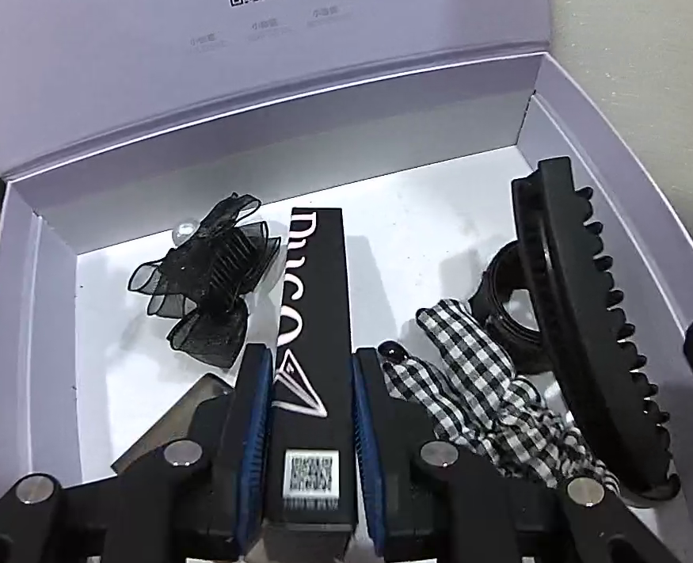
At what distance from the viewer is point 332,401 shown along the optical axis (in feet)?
0.346

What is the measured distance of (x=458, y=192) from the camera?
0.204m

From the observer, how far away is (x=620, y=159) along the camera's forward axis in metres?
0.150

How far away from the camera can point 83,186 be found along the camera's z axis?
6.39 inches

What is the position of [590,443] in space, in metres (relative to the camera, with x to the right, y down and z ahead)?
(0.075, 0.051, 0.131)

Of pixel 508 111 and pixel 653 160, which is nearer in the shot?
pixel 653 160

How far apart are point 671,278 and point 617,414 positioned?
0.052 m

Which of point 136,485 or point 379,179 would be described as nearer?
point 136,485

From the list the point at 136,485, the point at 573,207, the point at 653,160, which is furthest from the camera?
the point at 653,160

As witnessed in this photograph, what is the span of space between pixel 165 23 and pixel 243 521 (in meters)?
0.143

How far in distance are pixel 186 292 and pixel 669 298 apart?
0.540 ft

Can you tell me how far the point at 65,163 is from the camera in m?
0.151

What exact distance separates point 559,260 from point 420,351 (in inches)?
2.49

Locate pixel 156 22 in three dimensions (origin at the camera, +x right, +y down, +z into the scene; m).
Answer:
(-0.060, -0.083, 0.131)

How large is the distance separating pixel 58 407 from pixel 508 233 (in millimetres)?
189

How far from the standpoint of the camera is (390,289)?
0.185 m

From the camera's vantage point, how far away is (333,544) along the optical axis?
94 millimetres

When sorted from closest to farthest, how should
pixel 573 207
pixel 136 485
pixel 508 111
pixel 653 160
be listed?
pixel 136 485 < pixel 573 207 < pixel 653 160 < pixel 508 111

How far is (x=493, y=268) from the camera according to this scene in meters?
0.159

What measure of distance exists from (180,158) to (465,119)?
11.6 centimetres

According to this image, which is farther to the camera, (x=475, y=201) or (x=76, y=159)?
(x=475, y=201)

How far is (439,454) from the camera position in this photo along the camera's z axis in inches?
3.27

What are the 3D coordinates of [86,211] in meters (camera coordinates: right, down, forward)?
(-0.104, -0.027, 0.174)
